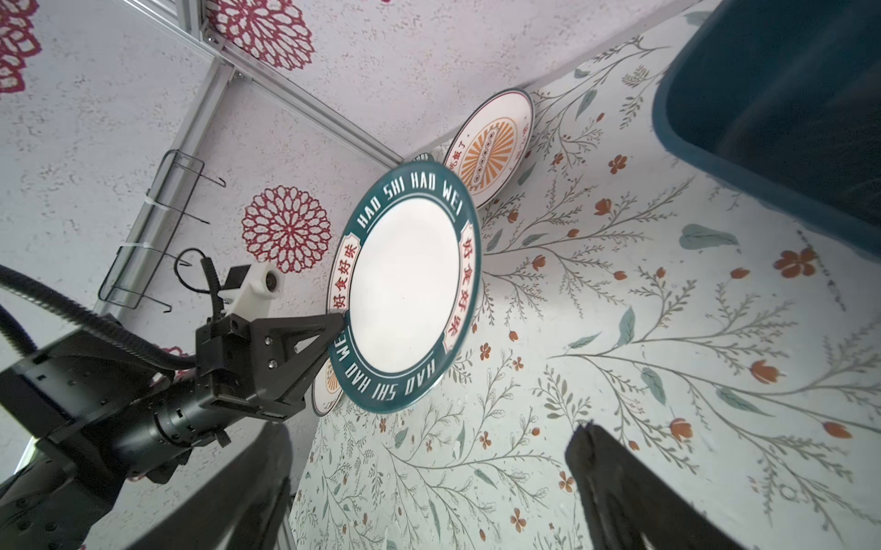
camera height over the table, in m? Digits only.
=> 0.249
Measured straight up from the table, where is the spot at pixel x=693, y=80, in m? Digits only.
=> 0.061
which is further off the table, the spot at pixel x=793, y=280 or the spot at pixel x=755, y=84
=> spot at pixel x=755, y=84
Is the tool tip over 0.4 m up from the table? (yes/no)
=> no
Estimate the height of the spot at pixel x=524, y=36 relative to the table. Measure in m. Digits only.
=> 0.040
